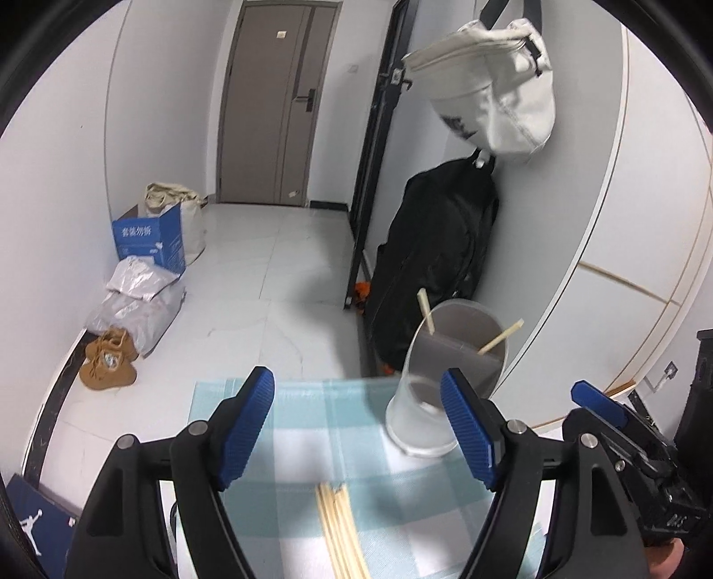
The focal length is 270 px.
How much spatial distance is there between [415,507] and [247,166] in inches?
98.68

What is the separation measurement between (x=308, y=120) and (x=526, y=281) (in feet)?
7.22

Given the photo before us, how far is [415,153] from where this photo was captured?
0.86 metres

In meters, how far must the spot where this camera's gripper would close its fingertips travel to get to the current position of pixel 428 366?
0.20

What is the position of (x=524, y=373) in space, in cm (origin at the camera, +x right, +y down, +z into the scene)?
(32.2, 13.3, 44.1)

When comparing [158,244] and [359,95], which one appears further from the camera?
[359,95]

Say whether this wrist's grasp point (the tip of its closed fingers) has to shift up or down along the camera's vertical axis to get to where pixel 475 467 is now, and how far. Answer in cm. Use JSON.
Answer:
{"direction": "down", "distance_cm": 1.7}

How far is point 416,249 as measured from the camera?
1.634 feet

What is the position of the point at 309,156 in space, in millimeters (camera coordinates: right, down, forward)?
(-393, -1256, 2072)

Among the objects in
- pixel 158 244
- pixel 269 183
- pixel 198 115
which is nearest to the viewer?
pixel 158 244

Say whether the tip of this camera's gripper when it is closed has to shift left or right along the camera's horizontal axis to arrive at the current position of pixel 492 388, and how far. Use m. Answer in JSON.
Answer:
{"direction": "right", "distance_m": 0.148}

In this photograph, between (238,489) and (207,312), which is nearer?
(238,489)

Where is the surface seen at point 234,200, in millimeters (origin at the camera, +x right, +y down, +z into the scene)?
(-1109, -948, 2197)

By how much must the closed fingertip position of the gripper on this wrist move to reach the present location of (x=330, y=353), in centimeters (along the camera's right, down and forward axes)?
(-9.4, 14.7, 87.6)

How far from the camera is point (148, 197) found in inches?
40.58

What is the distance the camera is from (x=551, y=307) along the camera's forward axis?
34.1 centimetres

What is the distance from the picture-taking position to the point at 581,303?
1.155 ft

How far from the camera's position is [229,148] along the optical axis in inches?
74.77

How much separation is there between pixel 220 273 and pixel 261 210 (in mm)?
1048

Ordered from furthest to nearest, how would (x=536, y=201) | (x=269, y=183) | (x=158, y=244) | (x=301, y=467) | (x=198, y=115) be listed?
(x=269, y=183)
(x=198, y=115)
(x=158, y=244)
(x=536, y=201)
(x=301, y=467)

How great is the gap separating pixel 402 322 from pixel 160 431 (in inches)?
29.86

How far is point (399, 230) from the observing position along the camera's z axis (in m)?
0.57

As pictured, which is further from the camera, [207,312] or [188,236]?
[188,236]

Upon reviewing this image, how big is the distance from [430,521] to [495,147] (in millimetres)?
507

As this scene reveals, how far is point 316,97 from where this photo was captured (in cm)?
175.3

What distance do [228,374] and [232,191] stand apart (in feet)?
6.35

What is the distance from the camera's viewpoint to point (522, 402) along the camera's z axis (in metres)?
0.52
